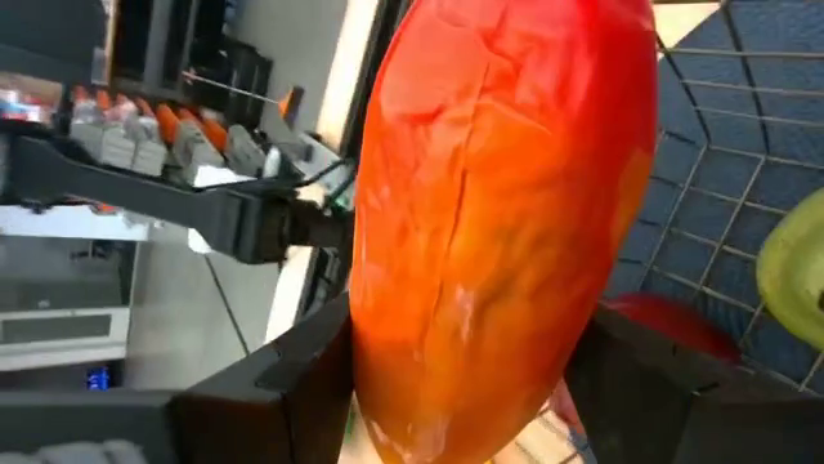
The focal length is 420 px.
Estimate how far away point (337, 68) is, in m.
0.576
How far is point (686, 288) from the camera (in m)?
0.240
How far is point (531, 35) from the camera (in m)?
0.063
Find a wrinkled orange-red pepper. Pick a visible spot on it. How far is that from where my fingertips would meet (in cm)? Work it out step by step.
Where the fingertips would meet: pixel (454, 305), depth ≈ 10.9 cm
Wrinkled orange-red pepper: pixel (510, 130), depth ≈ 6.4 cm
Ahead = object depth - fingertip depth = 6.4 - 10.9 = -4.5 cm
Right of the fingertips ≈ 0.4 cm
Down from the fingertips ≈ -3.5 cm
Straight-line distance = √(ahead² + right² + down²) = √((-4.5)² + 0.4² + (-3.5)²) = 5.7 cm
